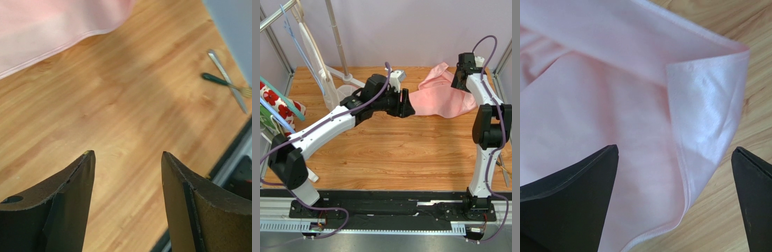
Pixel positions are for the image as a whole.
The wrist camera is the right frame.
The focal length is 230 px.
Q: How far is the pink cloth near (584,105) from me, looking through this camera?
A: The pink cloth near (584,105) sits about 9in away.
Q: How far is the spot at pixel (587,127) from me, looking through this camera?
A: The spot at pixel (587,127) sits about 10in away.
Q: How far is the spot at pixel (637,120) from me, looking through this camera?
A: The spot at pixel (637,120) sits about 9in away.
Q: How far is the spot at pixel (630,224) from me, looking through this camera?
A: The spot at pixel (630,224) sits about 10in away.
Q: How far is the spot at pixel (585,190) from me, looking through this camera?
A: The spot at pixel (585,190) sits about 4in away.
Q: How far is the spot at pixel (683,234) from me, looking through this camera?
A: The spot at pixel (683,234) sits about 10in away.
